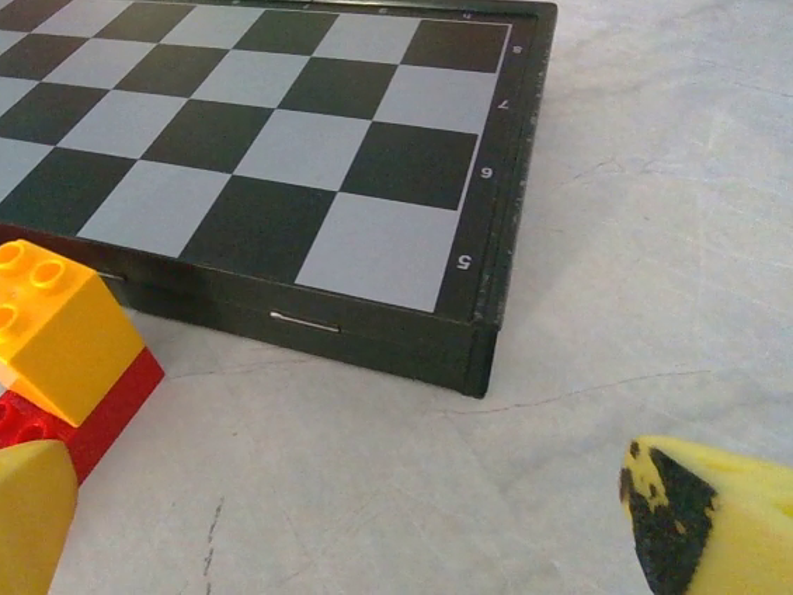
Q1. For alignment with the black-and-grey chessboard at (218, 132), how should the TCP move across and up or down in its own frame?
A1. In the gripper's frame, pointing the fingers straight at the black-and-grey chessboard at (218, 132) calls for a shift of 4.8 cm to the left and 2.3 cm up.

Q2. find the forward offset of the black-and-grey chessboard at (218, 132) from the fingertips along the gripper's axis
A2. Along the gripper's pointing direction, the black-and-grey chessboard at (218, 132) lies ahead of the fingertips by 14.4 cm.

